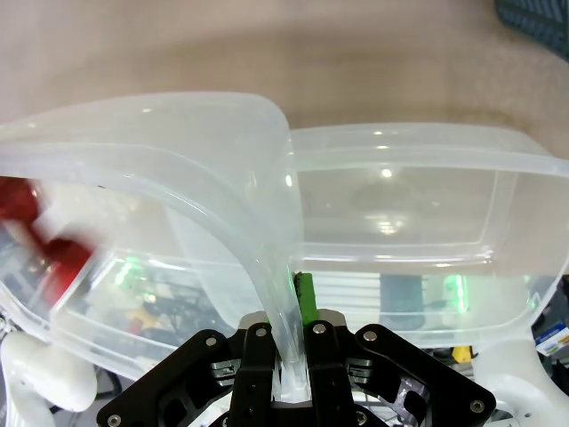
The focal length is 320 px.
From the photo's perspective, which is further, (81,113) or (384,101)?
(81,113)

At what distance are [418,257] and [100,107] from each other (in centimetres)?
39.3

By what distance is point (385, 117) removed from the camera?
25.5cm

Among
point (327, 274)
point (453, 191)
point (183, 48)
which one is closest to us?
point (183, 48)

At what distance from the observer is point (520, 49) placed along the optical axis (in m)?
0.184

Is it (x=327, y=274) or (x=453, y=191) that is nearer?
(x=453, y=191)

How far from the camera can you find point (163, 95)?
0.281 metres

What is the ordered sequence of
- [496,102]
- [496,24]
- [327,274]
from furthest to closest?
1. [327,274]
2. [496,102]
3. [496,24]

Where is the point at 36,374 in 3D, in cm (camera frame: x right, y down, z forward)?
(-47.6, 29.4, 43.4)

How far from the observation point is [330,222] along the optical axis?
1.113 ft

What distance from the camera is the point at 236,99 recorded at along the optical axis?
0.270 meters

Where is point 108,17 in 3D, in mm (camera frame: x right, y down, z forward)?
(-170, -195, 234)

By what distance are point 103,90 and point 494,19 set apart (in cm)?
37.2

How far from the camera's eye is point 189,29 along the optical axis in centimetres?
23.6

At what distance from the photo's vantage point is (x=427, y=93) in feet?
0.764

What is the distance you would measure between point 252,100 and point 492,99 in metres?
0.208

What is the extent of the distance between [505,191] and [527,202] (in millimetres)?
33

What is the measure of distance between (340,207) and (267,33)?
0.593ft

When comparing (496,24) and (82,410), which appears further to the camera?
(82,410)

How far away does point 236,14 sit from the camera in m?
0.222

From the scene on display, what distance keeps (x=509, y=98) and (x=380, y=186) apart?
5.87 inches

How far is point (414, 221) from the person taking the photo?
1.033ft

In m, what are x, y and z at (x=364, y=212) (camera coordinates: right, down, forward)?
(0.080, -0.008, 0.322)
